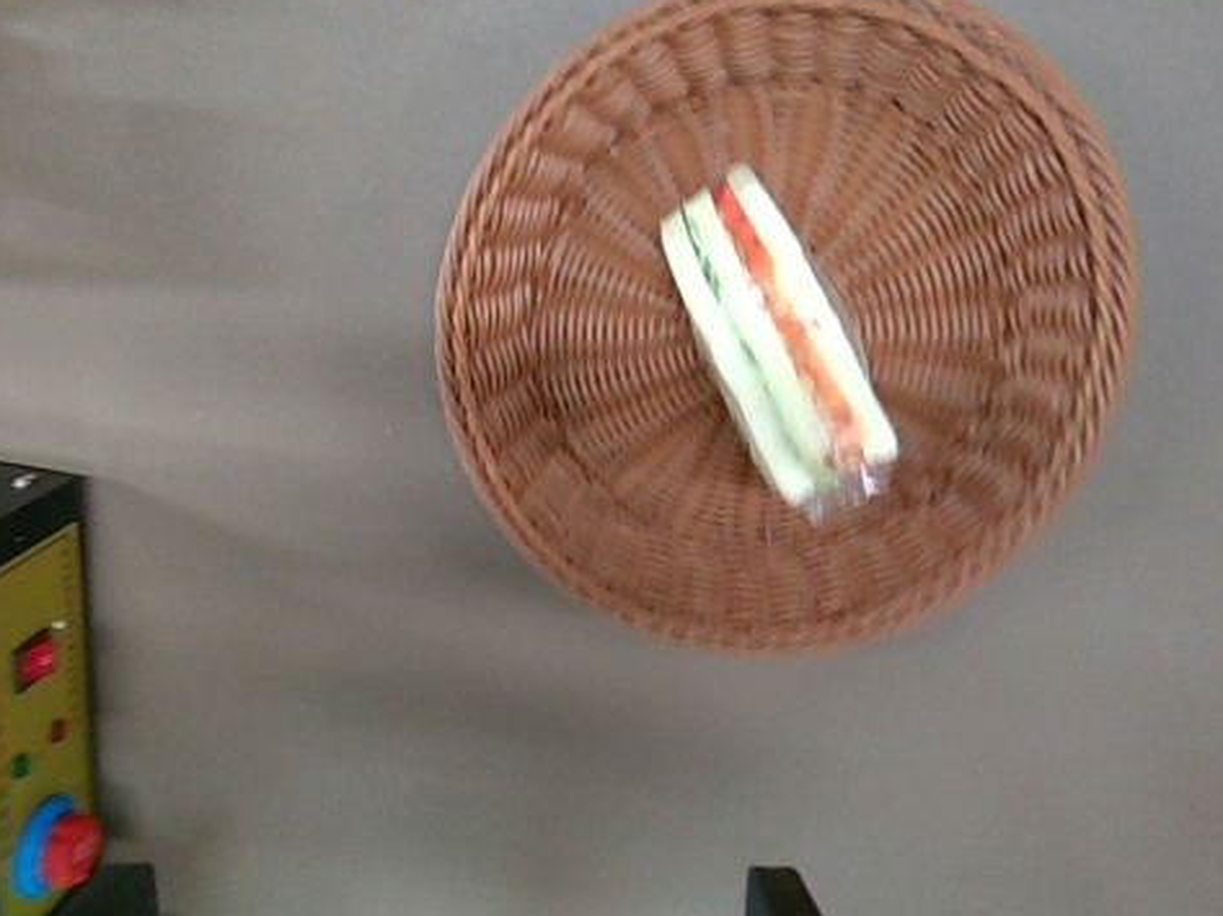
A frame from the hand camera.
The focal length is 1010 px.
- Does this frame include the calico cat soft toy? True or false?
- False.
